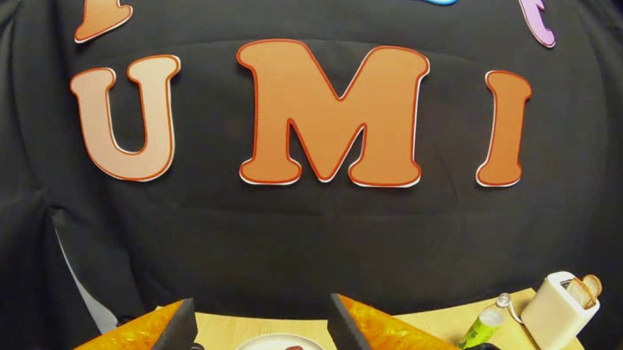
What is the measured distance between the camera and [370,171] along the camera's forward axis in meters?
0.56

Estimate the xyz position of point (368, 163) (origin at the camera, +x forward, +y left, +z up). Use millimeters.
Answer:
(557, -117, 26)

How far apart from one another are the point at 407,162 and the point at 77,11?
915 mm

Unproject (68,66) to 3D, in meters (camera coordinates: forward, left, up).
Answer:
(0.466, 0.596, 0.339)

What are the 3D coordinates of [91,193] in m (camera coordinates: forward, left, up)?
(0.631, 0.631, -0.055)

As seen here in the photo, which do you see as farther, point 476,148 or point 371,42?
point 476,148

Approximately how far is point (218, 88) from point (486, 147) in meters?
0.61

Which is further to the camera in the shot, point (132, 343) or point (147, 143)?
point (147, 143)

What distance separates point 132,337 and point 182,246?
23.43 inches

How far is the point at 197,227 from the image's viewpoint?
59.3 centimetres

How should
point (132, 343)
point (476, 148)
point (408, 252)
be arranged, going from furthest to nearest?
point (408, 252) → point (476, 148) → point (132, 343)

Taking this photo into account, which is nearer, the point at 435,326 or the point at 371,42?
the point at 371,42

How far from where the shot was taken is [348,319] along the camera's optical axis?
0.390ft

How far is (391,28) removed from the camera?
1.602 feet

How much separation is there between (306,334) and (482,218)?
53.1 centimetres

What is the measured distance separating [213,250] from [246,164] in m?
0.26

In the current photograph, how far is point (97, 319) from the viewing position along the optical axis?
68.2 cm

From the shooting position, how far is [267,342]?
0.50 meters

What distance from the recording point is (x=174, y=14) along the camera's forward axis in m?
0.46

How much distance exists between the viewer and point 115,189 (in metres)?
0.58

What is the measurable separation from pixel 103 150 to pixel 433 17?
2.780 feet

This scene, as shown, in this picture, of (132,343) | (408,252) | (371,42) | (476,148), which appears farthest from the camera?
(408,252)

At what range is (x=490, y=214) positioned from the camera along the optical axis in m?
0.61
